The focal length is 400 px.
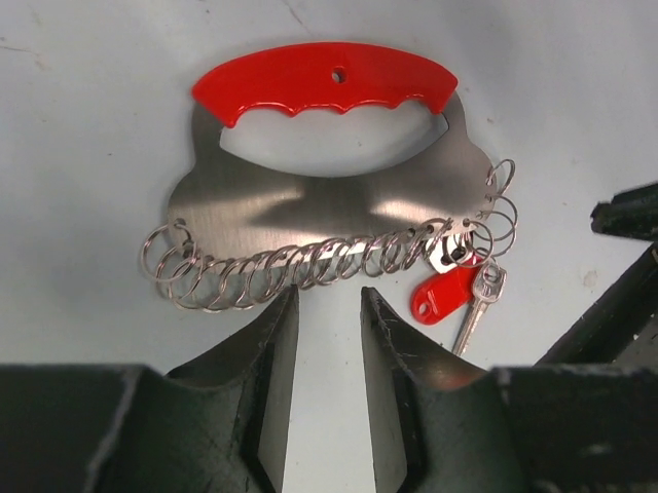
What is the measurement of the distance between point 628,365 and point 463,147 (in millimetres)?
193

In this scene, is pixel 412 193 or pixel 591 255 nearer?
pixel 412 193

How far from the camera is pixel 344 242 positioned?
182 mm

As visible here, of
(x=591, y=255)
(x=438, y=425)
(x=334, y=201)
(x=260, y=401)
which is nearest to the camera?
(x=438, y=425)

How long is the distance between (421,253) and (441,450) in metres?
0.152

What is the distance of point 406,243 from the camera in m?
0.193

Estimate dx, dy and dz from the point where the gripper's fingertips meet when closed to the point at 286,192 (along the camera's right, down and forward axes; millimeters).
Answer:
(-18, -42, 20)

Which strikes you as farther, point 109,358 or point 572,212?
point 572,212

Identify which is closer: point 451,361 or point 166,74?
point 451,361

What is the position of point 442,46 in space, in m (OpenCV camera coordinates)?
(0.053, -0.098, 0.192)

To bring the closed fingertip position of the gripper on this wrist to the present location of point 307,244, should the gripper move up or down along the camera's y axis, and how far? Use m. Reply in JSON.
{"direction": "up", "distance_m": 0.020}

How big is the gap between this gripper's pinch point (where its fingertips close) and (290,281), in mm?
30

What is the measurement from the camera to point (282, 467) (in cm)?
10.1

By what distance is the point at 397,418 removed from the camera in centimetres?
6.2

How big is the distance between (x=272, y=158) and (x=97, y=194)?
0.221ft

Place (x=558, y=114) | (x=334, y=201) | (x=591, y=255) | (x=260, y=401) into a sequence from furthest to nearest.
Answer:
(x=591, y=255) > (x=558, y=114) > (x=334, y=201) > (x=260, y=401)

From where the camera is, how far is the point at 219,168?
15.9 cm

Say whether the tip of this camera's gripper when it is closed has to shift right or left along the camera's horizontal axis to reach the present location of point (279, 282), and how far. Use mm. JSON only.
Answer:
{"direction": "left", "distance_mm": 21}

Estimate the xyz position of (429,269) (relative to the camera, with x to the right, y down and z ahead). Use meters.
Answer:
(0.048, 0.010, 0.201)

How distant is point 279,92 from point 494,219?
0.128m

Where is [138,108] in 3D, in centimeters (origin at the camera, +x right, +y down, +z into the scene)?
(-7.2, -5.2, 14.7)

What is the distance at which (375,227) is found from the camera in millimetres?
186

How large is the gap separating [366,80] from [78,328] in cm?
15.2

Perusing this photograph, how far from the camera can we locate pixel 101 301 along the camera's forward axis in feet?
0.486

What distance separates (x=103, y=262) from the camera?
147 mm

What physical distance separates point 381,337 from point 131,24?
14.2 cm

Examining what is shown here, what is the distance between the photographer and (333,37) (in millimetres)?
172
